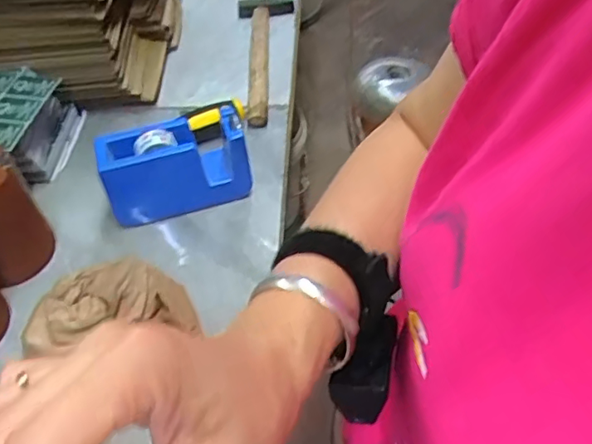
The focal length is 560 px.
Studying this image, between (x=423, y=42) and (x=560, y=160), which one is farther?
(x=423, y=42)

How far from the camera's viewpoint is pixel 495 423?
0.224 m

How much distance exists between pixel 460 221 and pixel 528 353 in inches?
2.36

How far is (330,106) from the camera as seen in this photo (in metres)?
1.699

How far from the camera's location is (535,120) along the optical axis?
0.710ft

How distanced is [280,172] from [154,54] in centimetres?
23.4

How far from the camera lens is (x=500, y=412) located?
221 millimetres

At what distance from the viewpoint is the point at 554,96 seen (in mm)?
211

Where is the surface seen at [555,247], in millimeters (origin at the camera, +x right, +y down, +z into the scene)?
(91, 9, 195)

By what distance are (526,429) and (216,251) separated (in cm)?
33.6

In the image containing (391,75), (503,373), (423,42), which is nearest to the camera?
(503,373)

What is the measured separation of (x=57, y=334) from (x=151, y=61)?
14.23 inches

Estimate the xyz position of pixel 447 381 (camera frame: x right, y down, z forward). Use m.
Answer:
(0.066, 0.070, 0.241)

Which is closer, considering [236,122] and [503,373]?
[503,373]

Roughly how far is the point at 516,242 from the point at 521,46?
8.0 cm

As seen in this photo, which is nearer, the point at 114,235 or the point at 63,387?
the point at 63,387

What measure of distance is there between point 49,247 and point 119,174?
0.105 metres

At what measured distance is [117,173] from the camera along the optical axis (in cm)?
46.9

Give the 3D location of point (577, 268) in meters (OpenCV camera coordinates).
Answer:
(0.097, 0.016, 0.191)

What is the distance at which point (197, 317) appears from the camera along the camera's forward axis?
0.440 meters

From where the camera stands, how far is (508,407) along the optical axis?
218mm

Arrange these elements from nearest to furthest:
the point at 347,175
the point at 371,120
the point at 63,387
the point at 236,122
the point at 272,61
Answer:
the point at 63,387 < the point at 347,175 < the point at 236,122 < the point at 272,61 < the point at 371,120

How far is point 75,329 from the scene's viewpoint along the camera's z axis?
41.4cm
